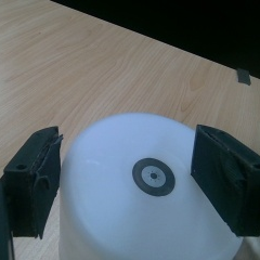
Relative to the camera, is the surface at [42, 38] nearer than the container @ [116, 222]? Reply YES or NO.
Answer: NO
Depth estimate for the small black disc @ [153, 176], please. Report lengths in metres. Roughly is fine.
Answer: 0.09 metres, roughly.
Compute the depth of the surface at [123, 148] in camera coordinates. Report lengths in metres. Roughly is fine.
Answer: Estimated at 0.10 metres.
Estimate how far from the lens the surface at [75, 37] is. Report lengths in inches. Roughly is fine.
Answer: The surface at [75, 37] sits about 16 inches away.
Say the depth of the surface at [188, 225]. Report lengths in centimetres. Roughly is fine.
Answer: That's 8 centimetres.
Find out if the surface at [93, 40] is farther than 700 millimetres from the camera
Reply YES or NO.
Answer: NO
